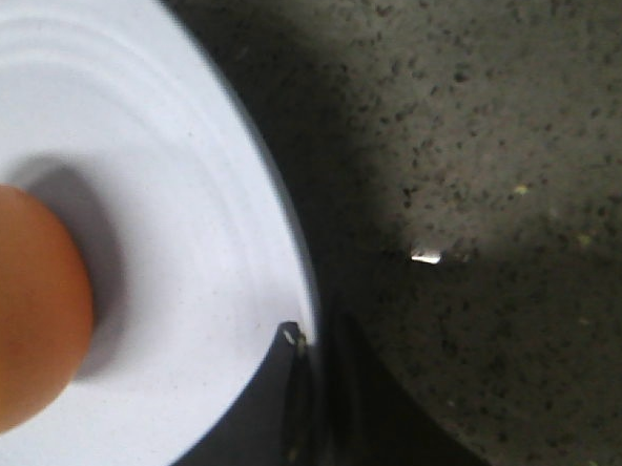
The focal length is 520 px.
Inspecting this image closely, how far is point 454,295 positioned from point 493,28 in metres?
0.06

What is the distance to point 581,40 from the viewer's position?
4.32 inches

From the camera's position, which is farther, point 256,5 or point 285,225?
point 256,5

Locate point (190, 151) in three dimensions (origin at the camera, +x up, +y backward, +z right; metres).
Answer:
(0.021, -0.130, -0.030)

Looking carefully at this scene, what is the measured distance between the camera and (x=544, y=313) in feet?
0.39

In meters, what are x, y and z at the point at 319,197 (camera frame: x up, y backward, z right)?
(0.009, -0.139, 0.002)

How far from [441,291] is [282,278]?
1.56 inches

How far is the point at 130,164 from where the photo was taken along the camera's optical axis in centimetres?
14.3

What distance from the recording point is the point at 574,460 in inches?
4.71

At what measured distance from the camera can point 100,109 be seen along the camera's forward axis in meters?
0.14

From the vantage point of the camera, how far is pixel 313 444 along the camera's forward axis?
99 millimetres

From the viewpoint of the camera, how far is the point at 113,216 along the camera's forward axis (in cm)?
15.1

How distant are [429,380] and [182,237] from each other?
0.245 ft

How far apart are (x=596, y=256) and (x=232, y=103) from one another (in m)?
0.09

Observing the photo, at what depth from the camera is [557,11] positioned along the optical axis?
11.1cm

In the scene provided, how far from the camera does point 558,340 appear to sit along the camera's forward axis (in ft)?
0.39

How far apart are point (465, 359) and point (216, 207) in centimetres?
7.2

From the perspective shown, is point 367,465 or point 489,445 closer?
point 367,465

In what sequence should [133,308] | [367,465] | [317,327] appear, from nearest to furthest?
[367,465], [317,327], [133,308]

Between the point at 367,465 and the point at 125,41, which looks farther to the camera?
the point at 125,41

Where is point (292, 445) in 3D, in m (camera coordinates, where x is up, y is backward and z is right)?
(-0.028, -0.070, -0.002)

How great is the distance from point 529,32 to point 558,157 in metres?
0.03

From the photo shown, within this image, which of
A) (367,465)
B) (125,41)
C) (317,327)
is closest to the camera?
(367,465)
